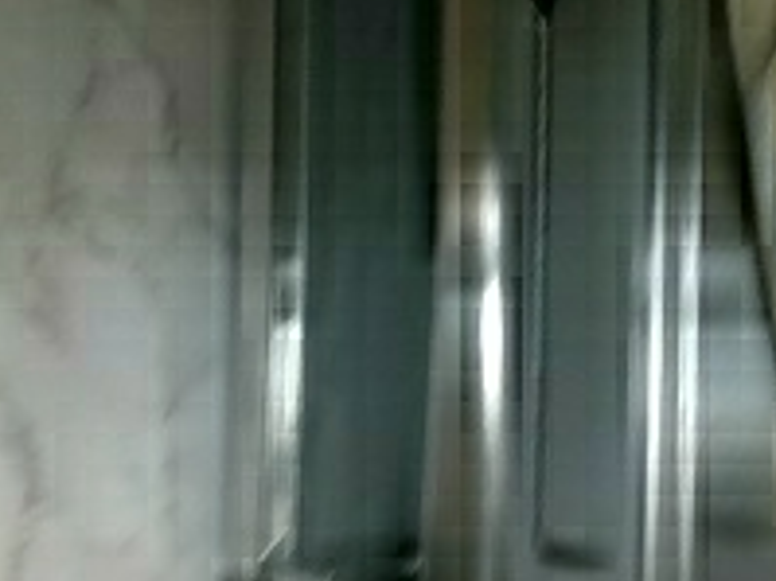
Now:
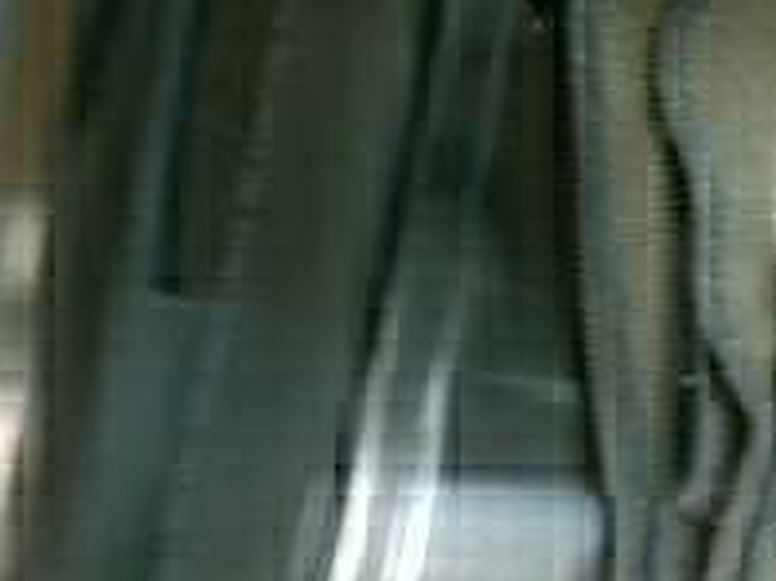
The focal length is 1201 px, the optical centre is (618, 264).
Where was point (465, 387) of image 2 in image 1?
[703, 374]
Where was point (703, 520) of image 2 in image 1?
out of view
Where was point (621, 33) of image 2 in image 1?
out of view
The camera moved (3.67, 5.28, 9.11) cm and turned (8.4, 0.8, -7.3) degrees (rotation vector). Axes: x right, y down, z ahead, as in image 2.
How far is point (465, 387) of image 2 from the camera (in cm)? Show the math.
Same point in image 1: (703, 374)
Lens distortion: small
Without the rotation = (703, 374) rotated by (-8.4, -0.8, 7.3) degrees = (662, 564)
Disparity in x = 662 − 465 = 197 px
Pixels from centre = 662 − 618 = 44 px
Depth = (focal length × move right − pixels from centre × move ahead) ÷ disparity = (1201 × 3.67 − 44 × 9.11) ÷ 197 = (4407.67 − 400.84) ÷ 197 = 4006.83 ÷ 197 = 20.3 cm
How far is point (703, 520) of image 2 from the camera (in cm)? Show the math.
Same point in image 1: out of view, so can't triangulate
Depth by eye ≈ 19.5 cm
